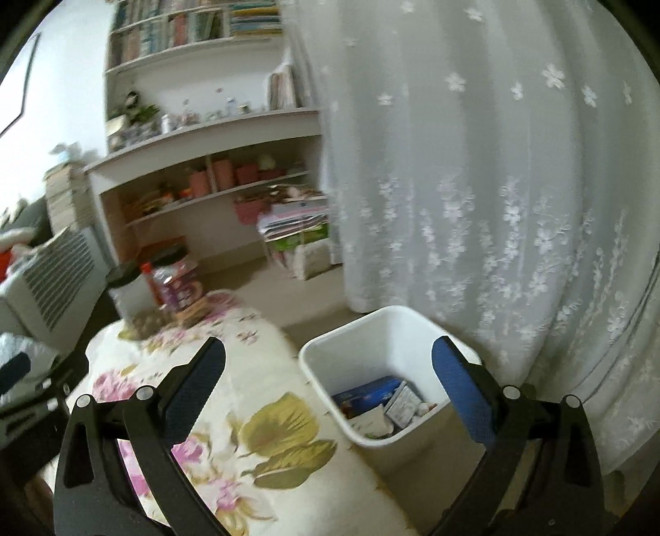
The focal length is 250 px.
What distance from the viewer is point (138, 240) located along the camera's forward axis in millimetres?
1053

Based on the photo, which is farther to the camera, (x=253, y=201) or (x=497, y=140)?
(x=253, y=201)

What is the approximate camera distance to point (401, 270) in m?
0.731

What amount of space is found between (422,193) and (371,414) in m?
0.444

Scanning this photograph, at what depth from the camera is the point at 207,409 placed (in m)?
0.298

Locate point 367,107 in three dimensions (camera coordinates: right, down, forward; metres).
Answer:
(0.093, -0.410, 0.549)

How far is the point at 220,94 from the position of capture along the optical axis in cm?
102.3

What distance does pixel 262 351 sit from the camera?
40.5 cm

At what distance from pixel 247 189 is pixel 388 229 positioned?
0.905m

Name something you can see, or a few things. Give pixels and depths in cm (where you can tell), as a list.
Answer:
- bin (330, 363): 43.9 cm
- lace curtain (495, 185)
- blue box (366, 393): 46.3 cm

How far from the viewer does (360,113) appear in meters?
0.558

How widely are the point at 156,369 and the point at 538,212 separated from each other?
69.7cm

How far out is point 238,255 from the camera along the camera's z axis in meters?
1.397

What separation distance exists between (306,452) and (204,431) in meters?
0.146

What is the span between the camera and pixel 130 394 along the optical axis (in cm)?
30.6

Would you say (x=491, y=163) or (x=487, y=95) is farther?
(x=491, y=163)

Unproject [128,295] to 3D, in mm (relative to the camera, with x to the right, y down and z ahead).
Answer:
(-415, 53, 400)

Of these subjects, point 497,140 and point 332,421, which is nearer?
point 332,421
